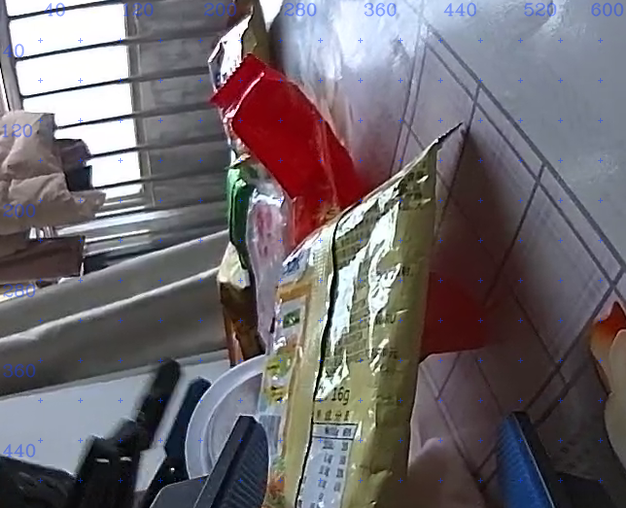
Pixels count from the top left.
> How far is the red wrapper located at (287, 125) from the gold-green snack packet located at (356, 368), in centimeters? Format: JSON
{"estimate_cm": 12.9}
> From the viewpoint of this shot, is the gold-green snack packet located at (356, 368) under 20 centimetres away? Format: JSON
{"estimate": true}
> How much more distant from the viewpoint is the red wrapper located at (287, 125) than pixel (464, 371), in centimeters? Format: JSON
{"estimate_cm": 5.7}
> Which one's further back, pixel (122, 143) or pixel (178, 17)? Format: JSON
{"estimate": "pixel (122, 143)"}
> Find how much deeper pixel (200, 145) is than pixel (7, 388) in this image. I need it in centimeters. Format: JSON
{"estimate_cm": 115.3}
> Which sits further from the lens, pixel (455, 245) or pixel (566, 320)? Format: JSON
{"estimate": "pixel (455, 245)"}
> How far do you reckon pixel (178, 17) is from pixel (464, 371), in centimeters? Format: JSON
{"estimate_cm": 209.5}
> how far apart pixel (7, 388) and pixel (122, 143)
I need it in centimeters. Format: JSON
{"estimate_cm": 131.7}
